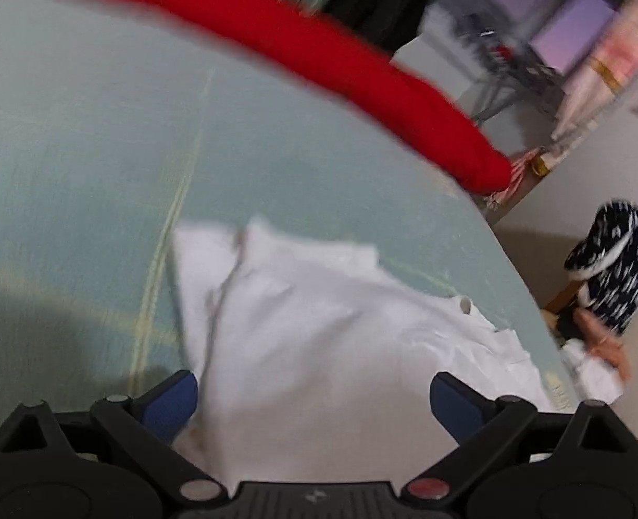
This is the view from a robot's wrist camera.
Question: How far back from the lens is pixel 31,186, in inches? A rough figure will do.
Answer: 7 in

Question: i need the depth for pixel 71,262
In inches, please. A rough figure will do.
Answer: 7 in

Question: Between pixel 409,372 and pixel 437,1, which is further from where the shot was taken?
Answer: pixel 437,1

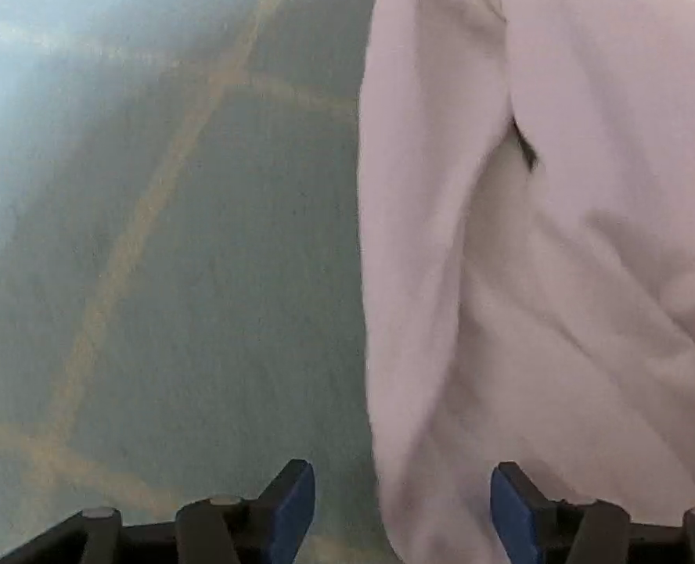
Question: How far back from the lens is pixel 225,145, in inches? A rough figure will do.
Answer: 7 in

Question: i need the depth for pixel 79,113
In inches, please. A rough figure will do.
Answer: 7 in

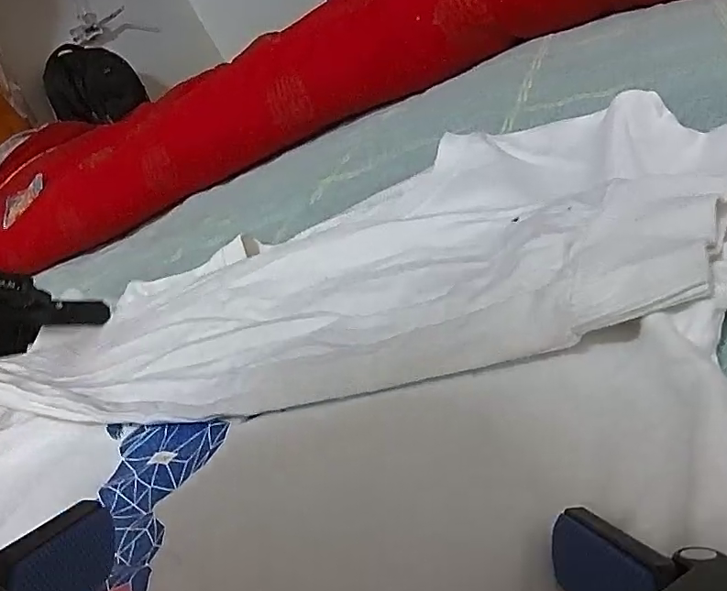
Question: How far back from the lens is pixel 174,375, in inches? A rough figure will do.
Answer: 12 in

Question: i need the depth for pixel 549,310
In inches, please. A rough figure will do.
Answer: 8 in

